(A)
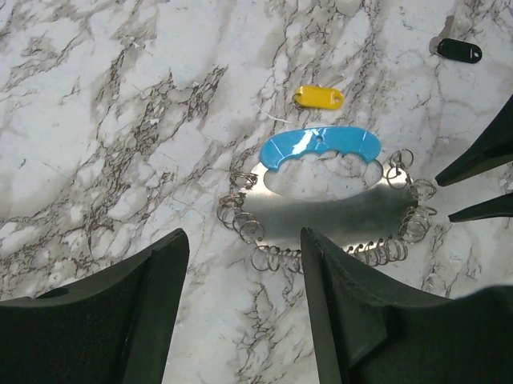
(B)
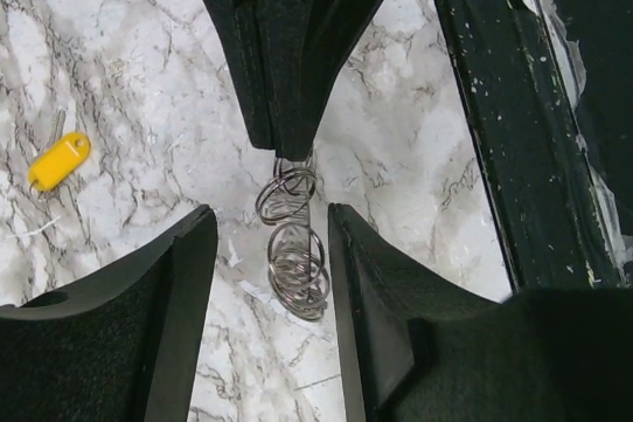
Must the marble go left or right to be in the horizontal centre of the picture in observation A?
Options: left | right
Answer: right
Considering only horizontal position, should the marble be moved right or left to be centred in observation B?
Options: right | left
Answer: right
